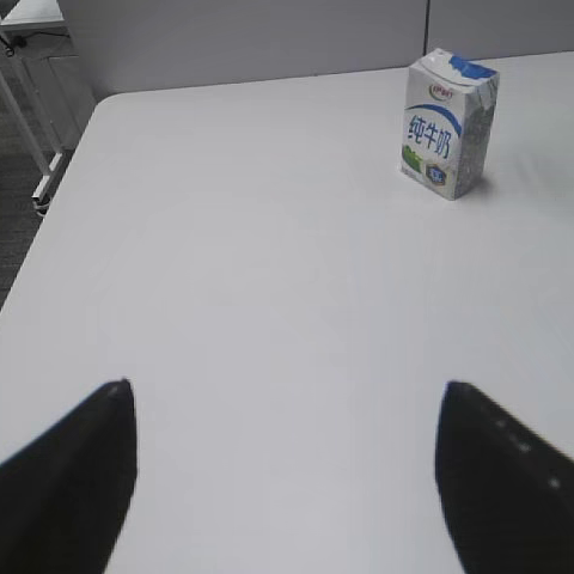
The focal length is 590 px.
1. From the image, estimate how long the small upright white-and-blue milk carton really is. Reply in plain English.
The maximum extent of the small upright white-and-blue milk carton is roughly 110mm.
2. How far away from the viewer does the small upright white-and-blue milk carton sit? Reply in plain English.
Looking through the camera, the small upright white-and-blue milk carton is about 444mm away.
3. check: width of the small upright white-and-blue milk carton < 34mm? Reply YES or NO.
NO
